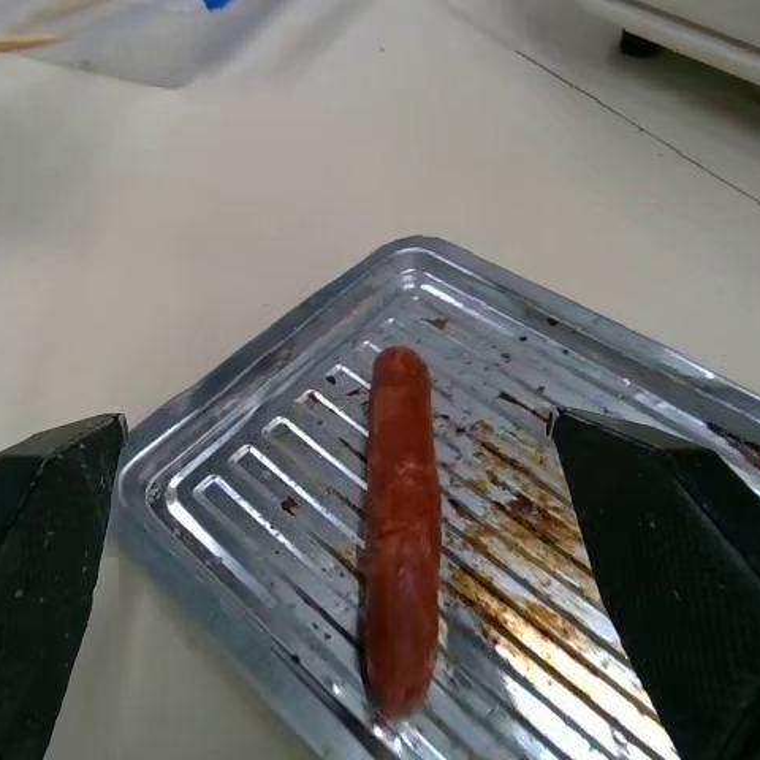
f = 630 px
Is the sausage's width under 3 centimeters? Return a boolean. True
What does the sausage measure lengthwise? 9.8 centimeters.
